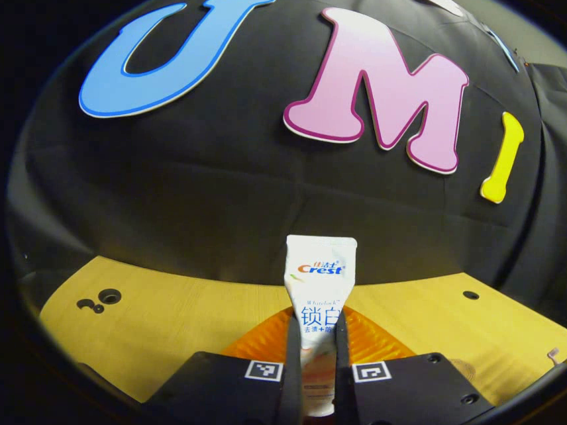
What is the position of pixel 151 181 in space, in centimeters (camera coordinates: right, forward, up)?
(-20.3, 27.4, 5.2)

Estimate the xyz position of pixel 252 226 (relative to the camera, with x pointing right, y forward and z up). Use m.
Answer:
(-0.048, 0.319, -0.023)

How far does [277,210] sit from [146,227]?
230mm

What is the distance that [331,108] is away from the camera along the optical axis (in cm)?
25.2

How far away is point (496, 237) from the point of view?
417 mm

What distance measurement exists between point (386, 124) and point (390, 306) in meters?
0.375

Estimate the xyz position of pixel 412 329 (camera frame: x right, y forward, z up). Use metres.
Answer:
(0.213, 0.265, -0.235)

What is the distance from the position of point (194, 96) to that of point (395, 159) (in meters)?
0.318

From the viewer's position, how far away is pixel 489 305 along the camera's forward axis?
27.1 cm

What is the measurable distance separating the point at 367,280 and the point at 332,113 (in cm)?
36.4

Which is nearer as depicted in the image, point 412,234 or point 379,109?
point 379,109

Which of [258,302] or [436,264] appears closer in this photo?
[258,302]

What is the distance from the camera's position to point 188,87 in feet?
0.726

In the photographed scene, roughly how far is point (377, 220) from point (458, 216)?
0.746ft

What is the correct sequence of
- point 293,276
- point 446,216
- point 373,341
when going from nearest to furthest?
1. point 373,341
2. point 293,276
3. point 446,216

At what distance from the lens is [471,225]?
37.2 cm

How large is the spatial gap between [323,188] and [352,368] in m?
0.269

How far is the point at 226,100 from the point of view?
0.784 ft

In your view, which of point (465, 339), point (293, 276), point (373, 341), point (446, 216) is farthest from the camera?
point (446, 216)

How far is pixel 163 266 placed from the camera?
0.345 metres

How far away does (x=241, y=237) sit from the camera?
1.072ft

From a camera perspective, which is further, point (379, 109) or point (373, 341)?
point (379, 109)

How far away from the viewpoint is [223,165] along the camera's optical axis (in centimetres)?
27.7
